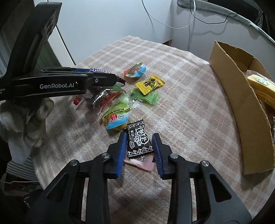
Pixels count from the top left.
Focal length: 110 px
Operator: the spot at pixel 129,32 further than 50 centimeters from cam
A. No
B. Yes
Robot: A
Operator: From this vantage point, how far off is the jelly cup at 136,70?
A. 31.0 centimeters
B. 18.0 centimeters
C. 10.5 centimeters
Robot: B
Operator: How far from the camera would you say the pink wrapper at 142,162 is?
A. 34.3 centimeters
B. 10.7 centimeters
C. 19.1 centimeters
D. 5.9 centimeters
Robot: B
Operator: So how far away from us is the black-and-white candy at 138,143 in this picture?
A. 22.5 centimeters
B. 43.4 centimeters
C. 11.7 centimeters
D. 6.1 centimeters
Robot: C
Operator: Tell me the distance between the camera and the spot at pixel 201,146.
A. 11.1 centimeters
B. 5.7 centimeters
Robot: A
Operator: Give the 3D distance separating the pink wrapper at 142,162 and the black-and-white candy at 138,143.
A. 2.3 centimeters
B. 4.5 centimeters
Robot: A
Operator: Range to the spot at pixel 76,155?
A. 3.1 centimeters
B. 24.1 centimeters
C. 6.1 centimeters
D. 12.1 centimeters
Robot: D
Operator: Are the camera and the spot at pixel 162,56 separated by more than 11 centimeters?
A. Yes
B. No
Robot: A
